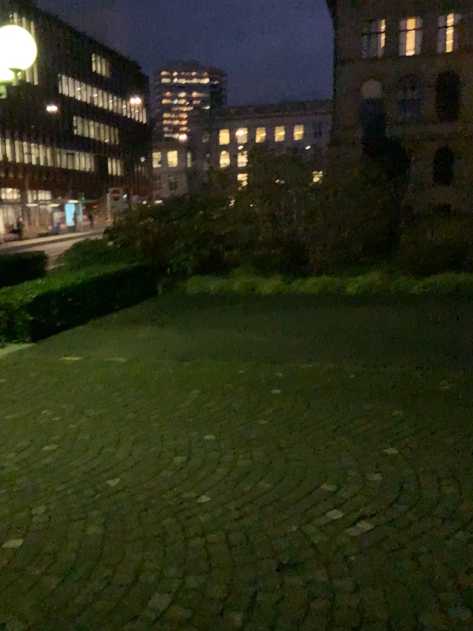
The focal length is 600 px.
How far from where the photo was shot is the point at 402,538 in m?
2.85

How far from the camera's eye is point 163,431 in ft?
14.3

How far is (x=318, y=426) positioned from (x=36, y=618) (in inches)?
98.3

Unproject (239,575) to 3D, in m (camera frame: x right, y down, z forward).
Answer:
(0.01, 1.13, 2.61)

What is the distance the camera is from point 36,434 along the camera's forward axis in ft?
14.4

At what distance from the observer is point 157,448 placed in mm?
4042

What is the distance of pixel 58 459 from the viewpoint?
391cm

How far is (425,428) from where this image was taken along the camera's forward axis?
4.26 meters

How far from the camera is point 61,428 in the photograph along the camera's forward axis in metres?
4.48

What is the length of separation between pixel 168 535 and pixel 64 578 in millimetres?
541

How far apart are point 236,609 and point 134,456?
170 centimetres

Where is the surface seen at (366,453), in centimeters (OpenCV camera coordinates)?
(83, 89, 387)

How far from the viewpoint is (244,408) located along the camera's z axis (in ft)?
15.7

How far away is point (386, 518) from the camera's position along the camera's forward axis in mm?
3041

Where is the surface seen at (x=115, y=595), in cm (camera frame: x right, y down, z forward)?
(-51, 117, 249)

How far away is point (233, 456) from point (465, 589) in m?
1.71

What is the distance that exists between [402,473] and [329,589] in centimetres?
125
